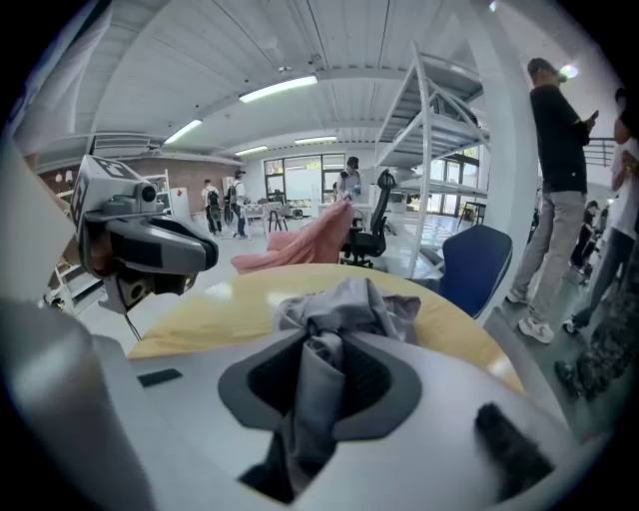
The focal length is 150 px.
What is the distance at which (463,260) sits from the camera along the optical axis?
0.642 meters

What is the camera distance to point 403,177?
171.9 centimetres

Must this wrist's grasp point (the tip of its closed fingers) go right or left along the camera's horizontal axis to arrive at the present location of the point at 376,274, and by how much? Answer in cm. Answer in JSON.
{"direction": "right", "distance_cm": 14.1}

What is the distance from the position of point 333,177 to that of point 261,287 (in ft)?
17.280

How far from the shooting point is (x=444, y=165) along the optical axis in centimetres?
462.6

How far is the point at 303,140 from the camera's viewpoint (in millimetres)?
3748

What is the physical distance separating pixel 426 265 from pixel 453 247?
103.1cm

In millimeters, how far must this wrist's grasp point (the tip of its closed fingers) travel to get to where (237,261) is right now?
856

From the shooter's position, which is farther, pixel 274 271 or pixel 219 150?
pixel 219 150

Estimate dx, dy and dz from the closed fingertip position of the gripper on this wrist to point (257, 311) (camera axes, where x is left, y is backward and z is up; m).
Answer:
(0.122, -0.159, -0.059)

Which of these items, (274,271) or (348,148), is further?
(348,148)

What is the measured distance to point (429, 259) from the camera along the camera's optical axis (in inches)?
68.41

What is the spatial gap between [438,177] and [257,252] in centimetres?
706.4

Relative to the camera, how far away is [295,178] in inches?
191.55

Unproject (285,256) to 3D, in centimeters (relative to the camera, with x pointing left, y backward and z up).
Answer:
(19.2, -73.2, -1.4)

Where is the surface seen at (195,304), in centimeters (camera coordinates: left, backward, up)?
(28.8, -26.6, -11.4)

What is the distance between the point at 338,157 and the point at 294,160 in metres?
1.531

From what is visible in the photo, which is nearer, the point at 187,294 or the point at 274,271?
the point at 274,271

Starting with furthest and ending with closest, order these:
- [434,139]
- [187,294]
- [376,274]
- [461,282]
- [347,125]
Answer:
[347,125] → [187,294] → [434,139] → [461,282] → [376,274]

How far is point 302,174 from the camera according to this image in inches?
188.71

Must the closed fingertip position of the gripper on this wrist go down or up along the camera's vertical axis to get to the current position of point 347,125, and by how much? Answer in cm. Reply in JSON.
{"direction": "up", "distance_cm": 343.6}

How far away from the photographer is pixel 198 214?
12.315ft

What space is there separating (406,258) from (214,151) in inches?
244.19

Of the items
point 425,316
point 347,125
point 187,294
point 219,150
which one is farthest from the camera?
point 219,150

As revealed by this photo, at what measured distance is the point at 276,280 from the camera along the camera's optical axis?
0.355 m

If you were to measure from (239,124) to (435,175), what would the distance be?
7.012 meters

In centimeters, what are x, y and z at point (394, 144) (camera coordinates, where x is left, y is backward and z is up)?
(-69.9, -120.0, 108.2)
